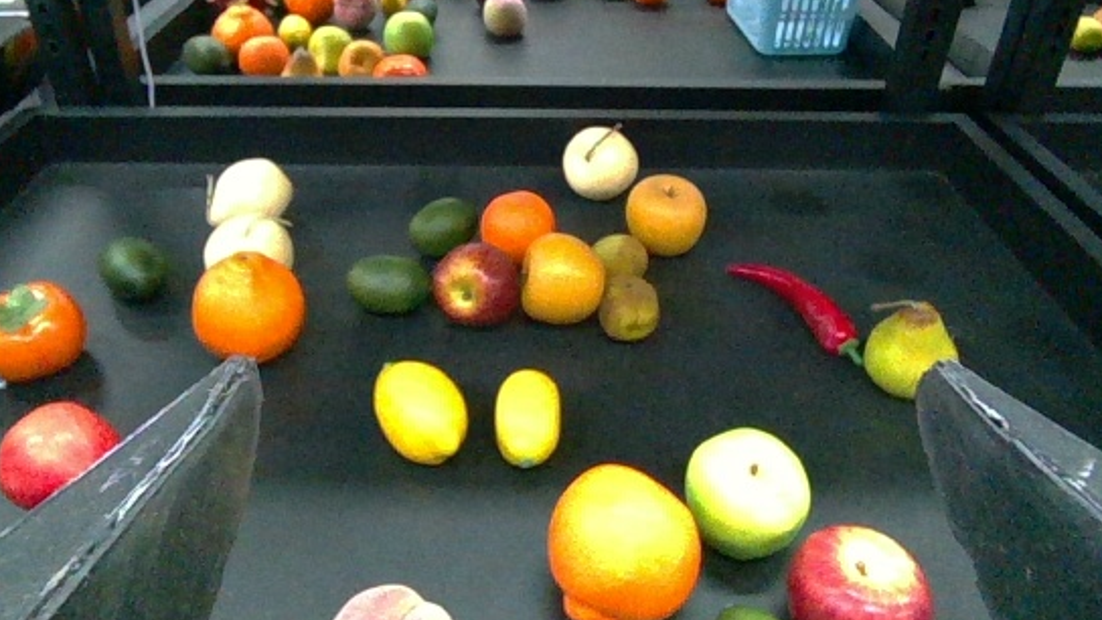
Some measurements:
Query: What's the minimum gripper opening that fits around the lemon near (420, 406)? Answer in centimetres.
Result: It measures about 7.1 centimetres.
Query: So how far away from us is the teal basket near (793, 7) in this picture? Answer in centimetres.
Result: The depth is 138.2 centimetres.
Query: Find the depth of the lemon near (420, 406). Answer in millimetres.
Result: Depth: 610 millimetres.
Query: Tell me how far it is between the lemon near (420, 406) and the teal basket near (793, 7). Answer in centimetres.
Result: I'd say 106.9 centimetres.
